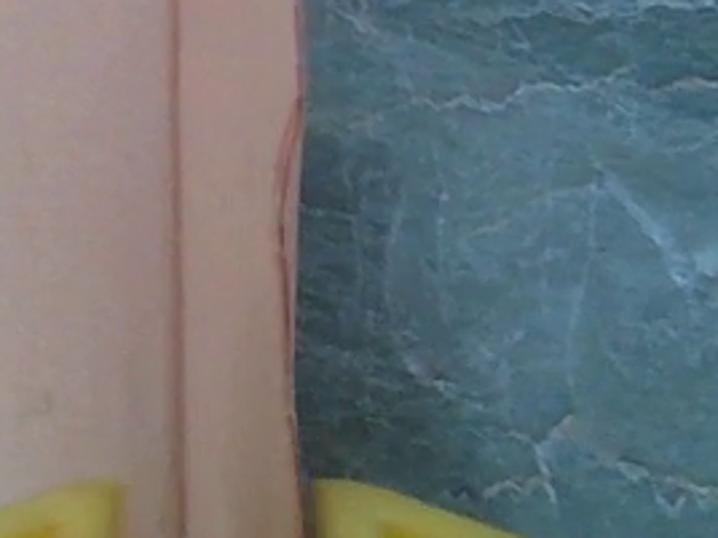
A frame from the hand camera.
> The spot at column 416, row 212 is how far from the camera?
[A] 124 mm [B] 28 mm [C] 59 mm [D] 13 mm
[A]
> Is the spot at column 644, row 464 out past 76 mm from the camera?
[A] Yes [B] No
[A]
> Camera distance of the spot at column 480, row 325?
[A] 85 mm [B] 58 mm [C] 125 mm
[C]
> Give the 3D distance separating the spot at column 6, row 418 and the spot at column 644, row 464.
[A] 140 mm [B] 38 mm [C] 73 mm
[C]
> How far from the spot at column 480, row 325 is the spot at column 255, row 260?
[A] 27 mm [B] 43 mm
[A]
> Distance between the spot at column 448, row 252 and the spot at column 124, row 290 please
[A] 8 mm [B] 38 mm [C] 17 mm [D] 82 mm
[B]
> Work out how far the spot at column 6, row 418 is from the camera's viewpoint.
[A] 34 mm [B] 221 mm [C] 119 mm [D] 64 mm
[C]
> Under 80 mm from the camera, the spot at column 255, row 260?
[A] No [B] Yes
[A]
